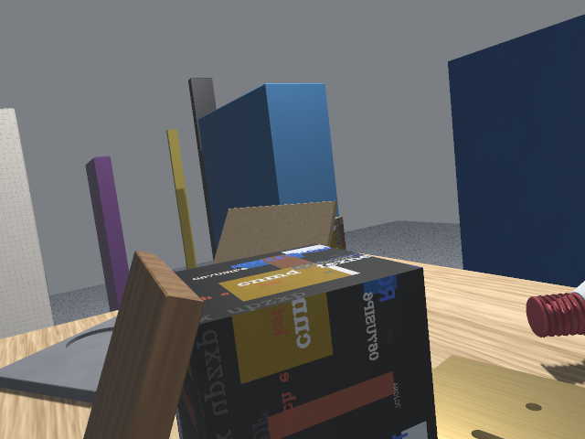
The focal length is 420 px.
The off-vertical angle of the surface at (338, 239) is 0 deg.
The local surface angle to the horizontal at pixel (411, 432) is 90 deg.
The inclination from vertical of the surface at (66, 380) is 90 deg.
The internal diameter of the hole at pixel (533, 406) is 0.7 cm.
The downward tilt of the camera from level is 6 deg.
